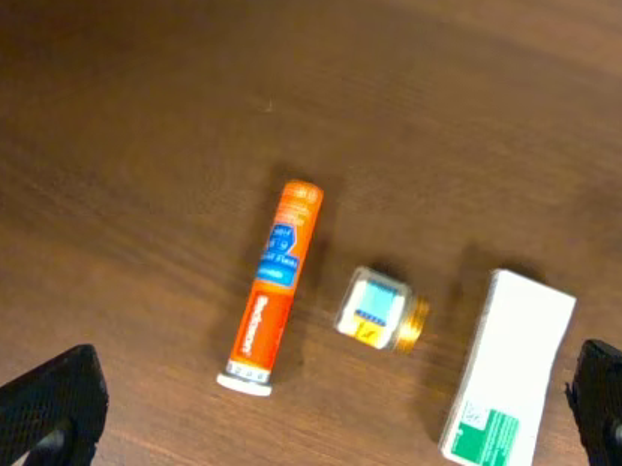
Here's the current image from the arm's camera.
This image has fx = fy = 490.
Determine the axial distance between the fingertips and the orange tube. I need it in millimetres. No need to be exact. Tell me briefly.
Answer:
188 mm ahead.
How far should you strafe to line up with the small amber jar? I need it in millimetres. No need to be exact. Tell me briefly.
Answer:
Something like 22 mm to the right.
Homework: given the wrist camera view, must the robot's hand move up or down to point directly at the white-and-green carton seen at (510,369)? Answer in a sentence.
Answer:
Shift down, then it points at the white-and-green carton.
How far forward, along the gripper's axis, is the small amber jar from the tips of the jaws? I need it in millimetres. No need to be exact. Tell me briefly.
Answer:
168 mm from the fingertips.
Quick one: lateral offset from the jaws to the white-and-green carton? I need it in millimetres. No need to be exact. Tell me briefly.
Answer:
About 103 mm to the right.
